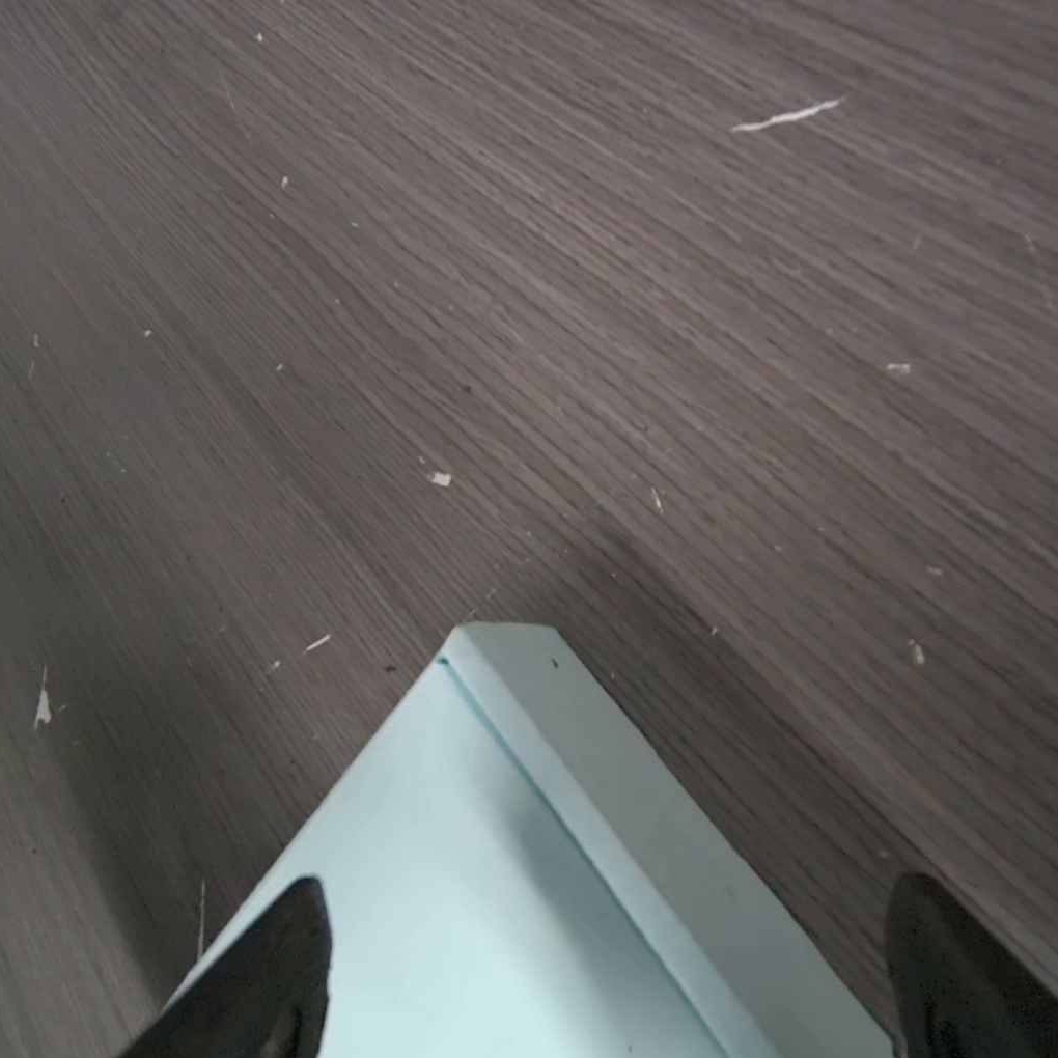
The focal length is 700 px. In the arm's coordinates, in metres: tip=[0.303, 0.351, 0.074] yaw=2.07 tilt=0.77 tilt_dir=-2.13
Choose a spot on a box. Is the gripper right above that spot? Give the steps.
Box: at (505, 908)
Going straight down, the gripper lands at: (654, 873)
Error right in the image ≈ -0.025 m
Error up in the image ≈ -0.007 m
Image right, in the arm's axes = (cos(yaw), sin(yaw)) = (cos(2.07), sin(2.07)) = (-0.479, 0.878)
Image up, in the arm's axes = (-sin(yaw), cos(yaw)) = (-0.878, -0.479)
Move = error right × image right + error up × image up = -0.025 × (-0.479, 0.878) + (-0.007) × (-0.878, -0.479) = (0.018, -0.019) m
Target = tip + move = (0.303, 0.351) + (0.018, -0.019) = (0.321, 0.332) m
Distance to move = √(0.018² + (-0.019)²) = 0.026 m
Lined up (within 0.02 m)? 0.026 ≥ 0.02, so no
